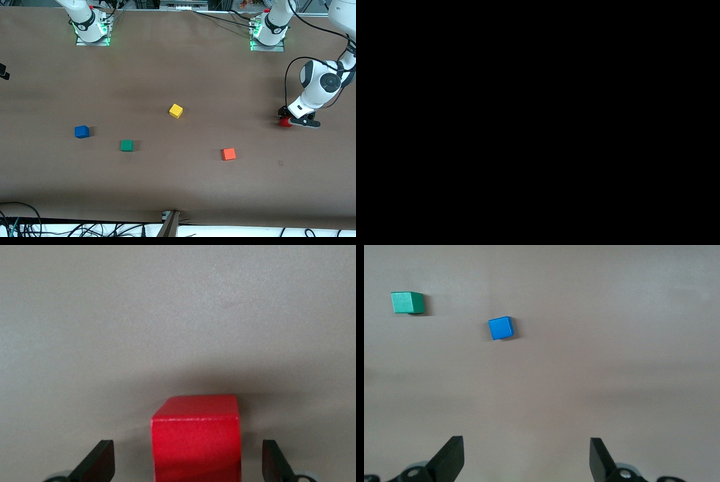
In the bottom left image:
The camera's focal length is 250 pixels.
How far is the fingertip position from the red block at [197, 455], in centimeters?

around 4.3 cm

